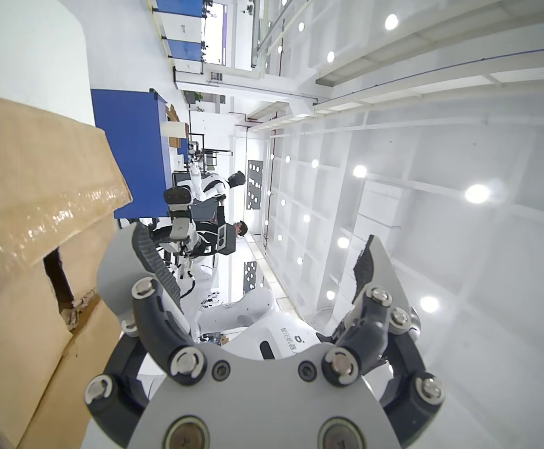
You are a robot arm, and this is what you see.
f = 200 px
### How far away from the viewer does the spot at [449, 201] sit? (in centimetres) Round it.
Roughly 467cm

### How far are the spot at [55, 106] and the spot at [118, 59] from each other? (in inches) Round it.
Roughly 113in

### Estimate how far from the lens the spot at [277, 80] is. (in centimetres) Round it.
Roughly 661cm

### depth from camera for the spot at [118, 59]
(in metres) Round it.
Roughly 2.27m

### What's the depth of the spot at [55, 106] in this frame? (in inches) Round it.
Roughly 16in

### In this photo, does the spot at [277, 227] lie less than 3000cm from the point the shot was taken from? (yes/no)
Yes

